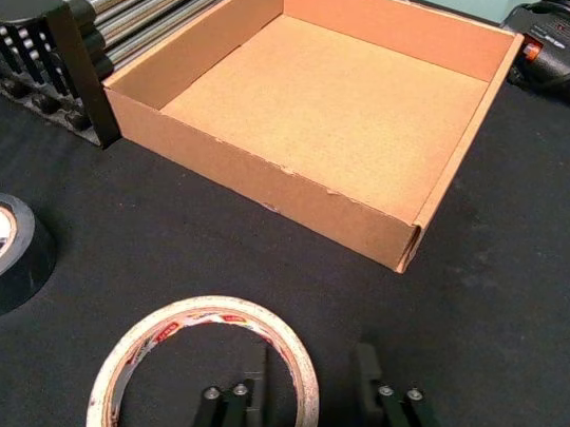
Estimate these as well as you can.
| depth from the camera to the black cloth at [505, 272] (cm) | 21.0 |
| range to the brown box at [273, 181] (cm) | 21.4 |
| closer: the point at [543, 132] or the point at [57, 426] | point at [57, 426] |
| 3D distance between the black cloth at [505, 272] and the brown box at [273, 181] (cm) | 12.8 |
